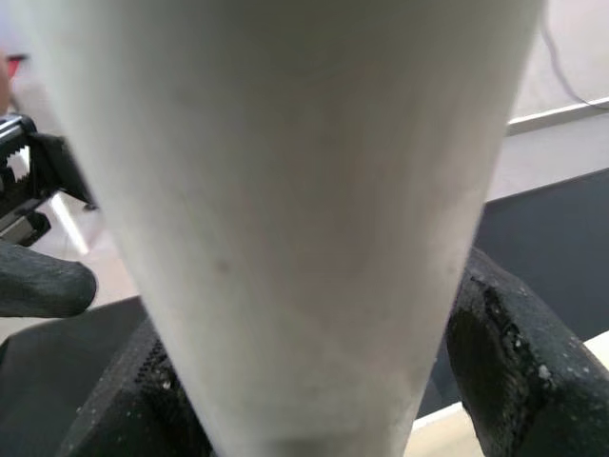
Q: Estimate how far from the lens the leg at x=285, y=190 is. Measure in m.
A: about 0.04 metres
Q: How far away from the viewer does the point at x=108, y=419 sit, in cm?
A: about 6 centimetres
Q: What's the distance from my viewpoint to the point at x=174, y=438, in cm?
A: about 6 centimetres
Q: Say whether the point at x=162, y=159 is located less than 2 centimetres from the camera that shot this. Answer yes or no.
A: no
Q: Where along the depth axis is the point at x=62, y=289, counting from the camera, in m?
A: about 0.11 metres
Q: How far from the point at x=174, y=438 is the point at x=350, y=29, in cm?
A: about 6 centimetres
